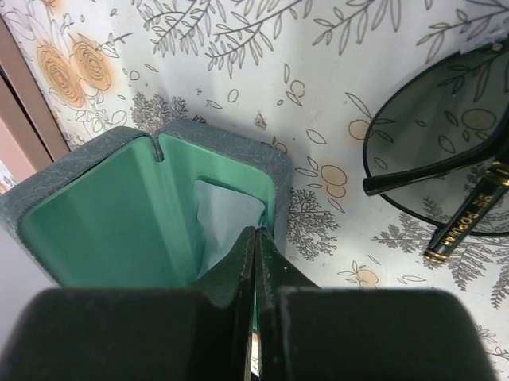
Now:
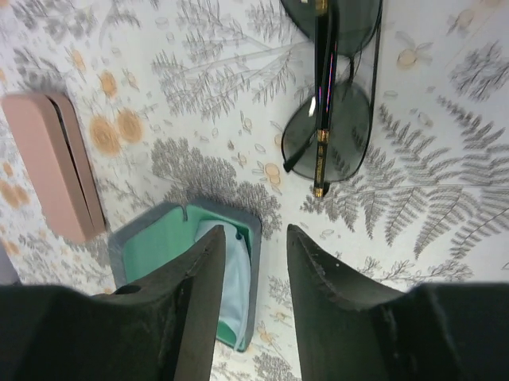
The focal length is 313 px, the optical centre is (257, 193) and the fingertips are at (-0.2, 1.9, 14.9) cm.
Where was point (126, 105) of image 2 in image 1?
[81, 30]
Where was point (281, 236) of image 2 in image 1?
[331, 261]
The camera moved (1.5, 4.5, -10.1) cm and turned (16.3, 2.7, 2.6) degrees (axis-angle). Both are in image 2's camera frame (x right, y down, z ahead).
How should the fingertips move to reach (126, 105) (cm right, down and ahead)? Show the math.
Same point in image 1: (81, 30)
Lens distortion: small
Without the rotation = (81, 30) rotated by (-16.3, -2.7, -2.6) degrees = (74, 136)
Parallax in x = 74 - 126 = -52 px
Pixels from centre = 74 - 257 = -183 px
Depth = (focal length * move right - pixels from centre * move ahead) / parallax = (313 * 1.5 - (-183) * (-10.1)) / (-52) = (469.5 - 1848.3) / (-52) = -1378.8 / (-52) = 26.5 cm
Right of the camera ≈ -11.2 cm
Down from the camera ≈ -7.6 cm
From the fingertips = (right, down, depth) - fingertips = (-11.2, -7.6, 26.5) - (-0.2, 1.9, 14.9) = (-11.0, -9.5, 11.6) cm
Is that point where the fingertips would close? no
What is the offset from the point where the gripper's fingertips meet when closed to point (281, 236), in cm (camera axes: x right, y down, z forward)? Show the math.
Same point in image 1: (331, 261)
Lens distortion: small
Without the rotation = (331, 261) rotated by (-16.3, -2.7, -2.6) degrees = (328, 358)
Parallax in y = 358 - 236 = 122 px
Pixels from centre = 358 - 193 = 165 px
Depth = (focal length * move down - pixels from centre * move ahead) / parallax = (313 * 4.5 - 165 * (-10.1)) / 122 = (1408.5 - (-1666.5)) / 122 = 3075 / 122 = 25.2 cm
Right of the camera = (x - centre x) * depth / focal length = (281 - 257) * 25.2 / 313 = 1.9 cm
Down from the camera = (y - centre y) * depth / focal length = (236 - 193) * 25.2 / 313 = 3.5 cm
From the fingertips = (right, down, depth) - fingertips = (1.9, 3.5, 25.2) - (-0.2, 1.9, 14.9) = (2.1, 1.6, 10.3) cm
Is that point where the fingertips would close? no
